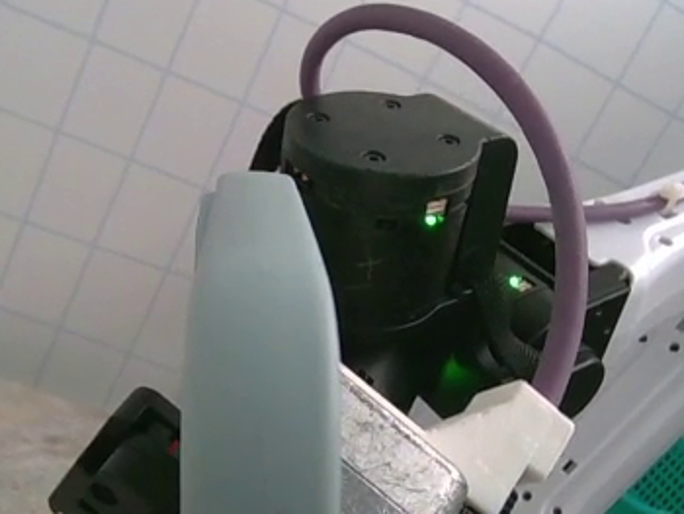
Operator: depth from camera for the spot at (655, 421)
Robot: approx. 18.2 inches
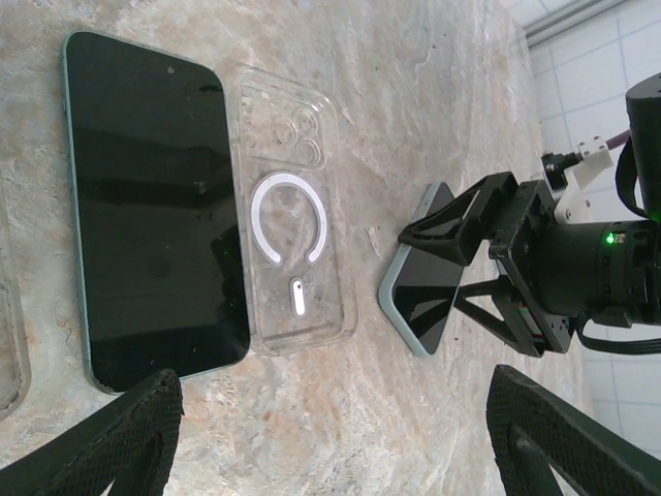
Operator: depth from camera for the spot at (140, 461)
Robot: approx. 3.2 inches
